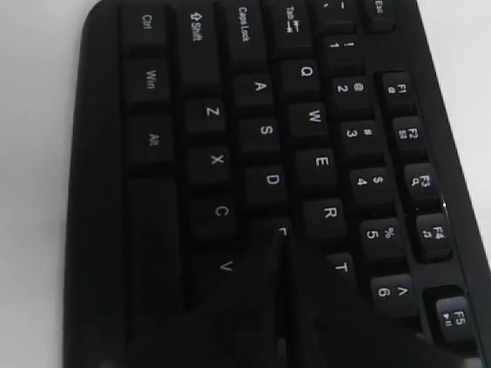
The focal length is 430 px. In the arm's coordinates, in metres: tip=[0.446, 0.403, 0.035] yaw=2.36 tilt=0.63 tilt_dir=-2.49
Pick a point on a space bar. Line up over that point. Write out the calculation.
Space bar: pixel (158, 295)
Spot straight below the gripper: (273, 279)
Gap right in the picture ≈ -0.037 m
Gap up in the picture ≈ -0.006 m
Picture right, in the arm's axes = (cos(yaw), sin(yaw)) = (cos(2.36), sin(2.36)) = (-0.710, 0.704)
Picture up, in the arm's axes = (-sin(yaw), cos(yaw)) = (-0.704, -0.710)
Move = gap right · picture right + gap up · picture up = -0.037 · (-0.710, 0.704) + (-0.006) · (-0.704, -0.710) = (0.030, -0.022) m
Target = tip + move = (0.446, 0.403) + (0.030, -0.022) = (0.476, 0.381) m
Length of the move = √(0.030² + (-0.022)²) = 0.037 m
Lined up already (within 0.02 m)? 0.037 ≥ 0.02, so no
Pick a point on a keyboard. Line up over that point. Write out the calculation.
Keyboard: pixel (238, 114)
Spot straight below the gripper: (273, 279)
Gap right in the picture ≈ -0.014 m
Gap up in the picture ≈ 0.059 m
Picture right, in the arm's axes = (cos(yaw), sin(yaw)) = (cos(2.36), sin(2.36)) = (-0.710, 0.704)
Picture up, in the arm's axes = (-sin(yaw), cos(yaw)) = (-0.704, -0.710)
Move = gap right · picture right + gap up · picture up = -0.014 · (-0.710, 0.704) + 0.059 · (-0.704, -0.710) = (-0.032, -0.052) m
Target = tip + move = (0.446, 0.403) + (-0.032, -0.052) = (0.414, 0.351) m
Length of the move = √((-0.032)² + (-0.052)²) = 0.061 m
Lined up already (within 0.02 m)? 0.061 ≥ 0.02, so no
